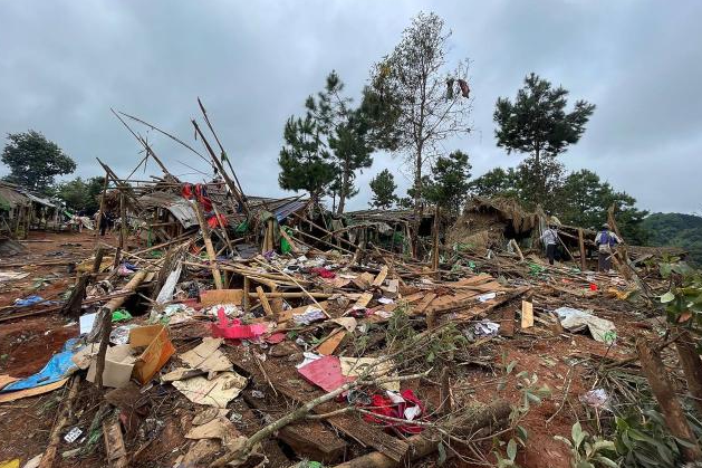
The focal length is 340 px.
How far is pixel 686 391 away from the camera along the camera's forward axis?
11.0 ft

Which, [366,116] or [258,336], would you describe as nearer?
[258,336]

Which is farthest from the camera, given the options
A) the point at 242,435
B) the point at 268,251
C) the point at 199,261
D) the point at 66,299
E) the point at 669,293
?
the point at 268,251

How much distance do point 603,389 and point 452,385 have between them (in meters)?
1.49

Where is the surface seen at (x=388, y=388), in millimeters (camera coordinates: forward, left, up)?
(3300, -364, -1477)

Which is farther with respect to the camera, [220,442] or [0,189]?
[0,189]

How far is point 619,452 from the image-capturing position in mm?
2296

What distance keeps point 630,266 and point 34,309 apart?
770cm

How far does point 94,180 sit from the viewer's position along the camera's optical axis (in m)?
31.1

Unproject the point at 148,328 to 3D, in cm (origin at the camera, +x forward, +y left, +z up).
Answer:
(365, 215, -101)

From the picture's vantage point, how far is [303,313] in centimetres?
516

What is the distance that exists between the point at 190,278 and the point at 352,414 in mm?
5194

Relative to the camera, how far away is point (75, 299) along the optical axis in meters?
5.15

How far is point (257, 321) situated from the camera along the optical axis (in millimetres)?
4947

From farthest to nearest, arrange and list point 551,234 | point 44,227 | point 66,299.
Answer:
point 44,227 > point 551,234 > point 66,299

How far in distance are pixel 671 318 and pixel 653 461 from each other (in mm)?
906

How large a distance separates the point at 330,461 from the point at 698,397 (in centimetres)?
274

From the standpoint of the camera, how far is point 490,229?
15375mm

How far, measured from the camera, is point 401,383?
343 cm

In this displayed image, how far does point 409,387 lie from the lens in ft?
11.2

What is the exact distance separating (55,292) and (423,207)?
47.4ft

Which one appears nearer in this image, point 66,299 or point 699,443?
point 699,443

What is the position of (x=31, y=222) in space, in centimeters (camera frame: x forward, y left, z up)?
(2027, 1888, 67)
